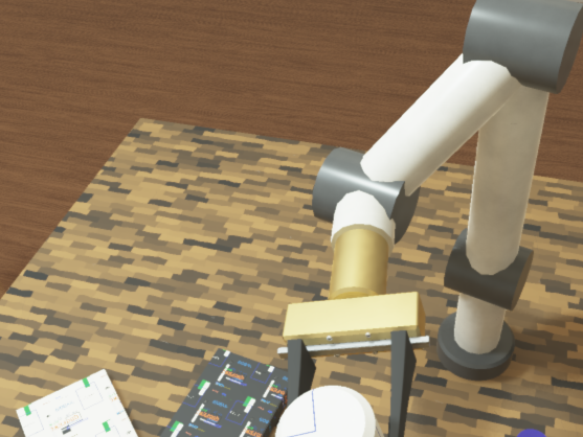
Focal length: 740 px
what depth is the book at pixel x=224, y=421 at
I'd estimate 36.6 inches.
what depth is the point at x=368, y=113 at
I'd estimate 114.7 inches.
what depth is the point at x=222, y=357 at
I'd estimate 39.5 inches.
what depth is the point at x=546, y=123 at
I'd estimate 109.9 inches.
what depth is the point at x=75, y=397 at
I'd estimate 38.8 inches.
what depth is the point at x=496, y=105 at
I'd estimate 26.3 inches.
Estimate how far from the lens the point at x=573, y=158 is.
Somewhere near 103.7 inches.
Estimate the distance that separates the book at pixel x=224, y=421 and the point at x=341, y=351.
Roughly 14.1 inches in a straight line.
